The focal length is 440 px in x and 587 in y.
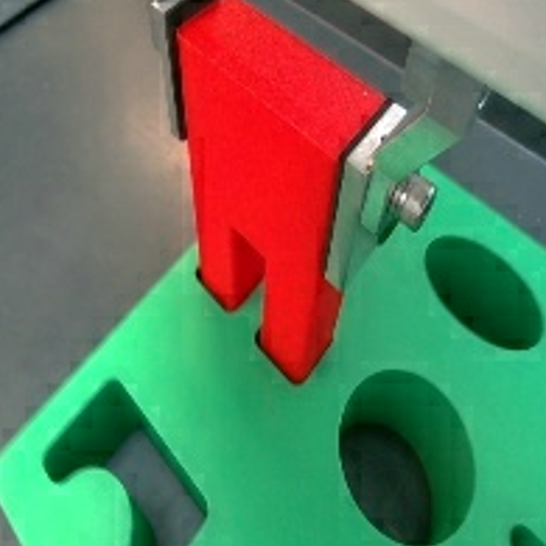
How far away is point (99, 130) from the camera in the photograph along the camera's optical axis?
31.9 cm

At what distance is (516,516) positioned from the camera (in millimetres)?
168

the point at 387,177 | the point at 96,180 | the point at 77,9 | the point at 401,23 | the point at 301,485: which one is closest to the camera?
the point at 401,23

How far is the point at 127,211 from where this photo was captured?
28.7cm

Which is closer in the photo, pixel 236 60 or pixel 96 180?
pixel 236 60

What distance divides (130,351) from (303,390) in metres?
0.077

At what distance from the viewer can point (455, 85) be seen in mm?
88

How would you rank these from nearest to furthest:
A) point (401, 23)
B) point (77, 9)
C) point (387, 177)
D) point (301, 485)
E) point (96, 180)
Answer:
point (401, 23) → point (387, 177) → point (301, 485) → point (96, 180) → point (77, 9)

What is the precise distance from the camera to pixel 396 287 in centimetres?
21.0

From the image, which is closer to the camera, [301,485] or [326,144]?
[326,144]

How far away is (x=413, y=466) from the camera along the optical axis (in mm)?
222

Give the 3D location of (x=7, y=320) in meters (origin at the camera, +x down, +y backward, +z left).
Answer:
(0.021, -0.248, 0.159)

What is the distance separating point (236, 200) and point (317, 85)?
44 millimetres

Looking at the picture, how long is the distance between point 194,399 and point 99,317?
0.101m

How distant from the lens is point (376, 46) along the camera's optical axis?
0.366 m

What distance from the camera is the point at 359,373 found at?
190 millimetres

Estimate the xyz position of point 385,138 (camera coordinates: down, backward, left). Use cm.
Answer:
(-2.5, -10.9, -2.7)

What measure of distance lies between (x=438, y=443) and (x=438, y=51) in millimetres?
160

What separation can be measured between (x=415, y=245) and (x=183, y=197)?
153 mm

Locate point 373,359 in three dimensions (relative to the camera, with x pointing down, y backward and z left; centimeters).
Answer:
(2.8, -19.3, -4.3)

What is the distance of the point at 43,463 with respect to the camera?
0.168 metres

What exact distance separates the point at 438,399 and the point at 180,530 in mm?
125
